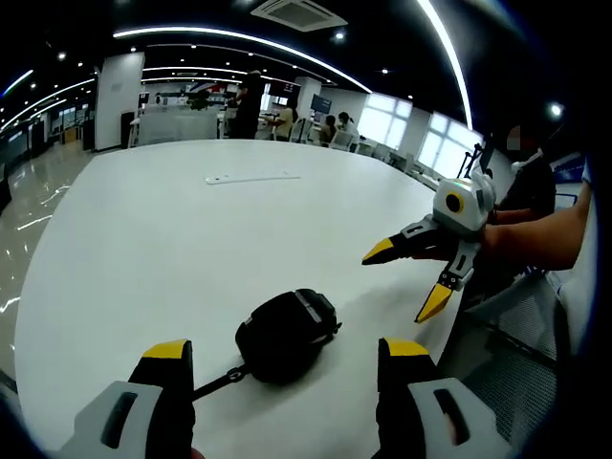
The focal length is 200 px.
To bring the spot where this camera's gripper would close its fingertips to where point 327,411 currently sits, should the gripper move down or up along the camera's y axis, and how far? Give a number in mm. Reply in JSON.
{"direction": "down", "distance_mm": 102}

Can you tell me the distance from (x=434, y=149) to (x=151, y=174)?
599.0cm

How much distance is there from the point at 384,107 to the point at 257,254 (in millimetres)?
6895

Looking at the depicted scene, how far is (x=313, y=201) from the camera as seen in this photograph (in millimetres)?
483

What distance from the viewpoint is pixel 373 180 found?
82.9 cm

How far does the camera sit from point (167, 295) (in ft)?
0.656

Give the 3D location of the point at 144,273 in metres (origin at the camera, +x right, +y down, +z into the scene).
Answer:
(-0.200, 0.040, 0.212)

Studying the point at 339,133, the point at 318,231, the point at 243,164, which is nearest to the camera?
the point at 318,231

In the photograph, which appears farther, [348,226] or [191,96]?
[191,96]

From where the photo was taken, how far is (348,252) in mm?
348

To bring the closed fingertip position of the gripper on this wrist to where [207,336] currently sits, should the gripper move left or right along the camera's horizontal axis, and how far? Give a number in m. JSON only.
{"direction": "left", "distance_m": 0.096}

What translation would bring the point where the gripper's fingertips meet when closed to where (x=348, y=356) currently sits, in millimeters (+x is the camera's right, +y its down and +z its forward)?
(55, 68, 80)

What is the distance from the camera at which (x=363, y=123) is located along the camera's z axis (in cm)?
566.0

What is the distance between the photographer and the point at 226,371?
0.513 ft

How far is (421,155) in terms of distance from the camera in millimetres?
4479

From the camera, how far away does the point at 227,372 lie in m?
0.155

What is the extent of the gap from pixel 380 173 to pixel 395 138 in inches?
214.46

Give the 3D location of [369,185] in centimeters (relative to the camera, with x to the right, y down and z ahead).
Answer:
(28.9, -22.6, 74.2)

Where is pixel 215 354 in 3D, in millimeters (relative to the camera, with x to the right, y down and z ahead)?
(-79, 110, 167)

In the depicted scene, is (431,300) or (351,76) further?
(351,76)

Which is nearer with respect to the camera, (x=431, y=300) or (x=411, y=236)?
(x=431, y=300)

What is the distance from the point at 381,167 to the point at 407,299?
111.7 cm

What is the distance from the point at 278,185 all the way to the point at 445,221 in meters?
0.408

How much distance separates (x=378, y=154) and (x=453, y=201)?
484.1 cm

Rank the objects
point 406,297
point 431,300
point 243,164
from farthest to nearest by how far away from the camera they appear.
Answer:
1. point 243,164
2. point 406,297
3. point 431,300

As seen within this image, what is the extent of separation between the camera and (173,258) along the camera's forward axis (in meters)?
0.246

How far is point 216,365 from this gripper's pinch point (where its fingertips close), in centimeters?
10.8
